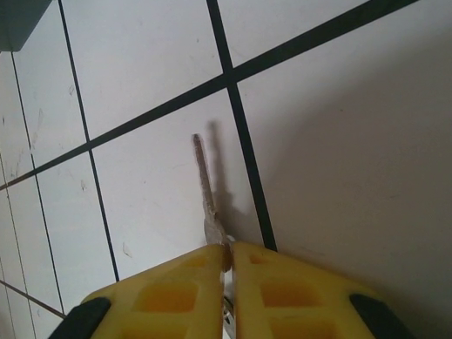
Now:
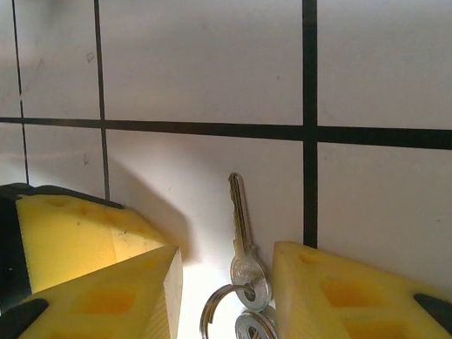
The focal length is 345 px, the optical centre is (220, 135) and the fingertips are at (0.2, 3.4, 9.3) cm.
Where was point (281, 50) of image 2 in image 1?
[194, 17]
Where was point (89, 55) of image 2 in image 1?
[70, 88]
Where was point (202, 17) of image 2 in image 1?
[138, 16]
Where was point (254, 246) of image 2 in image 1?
[215, 210]
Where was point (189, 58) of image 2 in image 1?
[136, 55]
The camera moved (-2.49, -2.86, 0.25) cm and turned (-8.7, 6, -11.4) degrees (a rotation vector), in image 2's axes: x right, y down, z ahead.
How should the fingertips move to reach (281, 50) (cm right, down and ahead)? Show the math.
In image 1: (194, 17)
Lens distortion: small
Corrected for the turn = (194, 17) rotated by (8.7, -6, 11.4) degrees = (186, -53)
Shift in y = -53 - 50 = -103 px
Pixels from centre = -53 - 135 = -188 px
Depth = (focal length * move down - pixels from centre * move ahead) / shift = (345 * (-2.86) - (-188) * 0.25) / (-103) = (-986.7 - (-47)) / (-103) = -939.7 / (-103) = 9.1 cm
Right of the camera = (x - centre x) * depth / focal length = (281 - 220) * 9.1 / 345 = 1.6 cm
Down from the camera = (y - centre y) * depth / focal length = (50 - 135) * 9.1 / 345 = -2.2 cm
Offset = (right, down, depth) - fingertips = (1.6, -2.2, 9.1) - (0.2, 3.4, 9.3) = (1.4, -5.6, -0.2) cm
Between the fingers? no
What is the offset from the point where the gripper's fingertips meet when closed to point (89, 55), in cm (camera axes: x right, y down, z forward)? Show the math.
In image 1: (70, 88)
Lens distortion: small
Corrected for the turn = (70, 88) rotated by (8.7, -6, 11.4) degrees = (37, -7)
Shift in y = -7 - 55 = -62 px
Pixels from centre = -7 - 135 = -142 px
Depth = (focal length * move down - pixels from centre * move ahead) / shift = (345 * (-2.86) - (-142) * 0.25) / (-62) = (-986.7 - (-35.5)) / (-62) = -951.2 / (-62) = 15.3 cm
Right of the camera = (x - centre x) * depth / focal length = (89 - 220) * 15.3 / 345 = -5.8 cm
Down from the camera = (y - centre y) * depth / focal length = (55 - 135) * 15.3 / 345 = -3.5 cm
Offset = (right, down, depth) - fingertips = (-5.8, -3.5, 15.3) - (0.2, 3.4, 9.3) = (-6.0, -6.9, 6.0) cm
Between the fingers? no
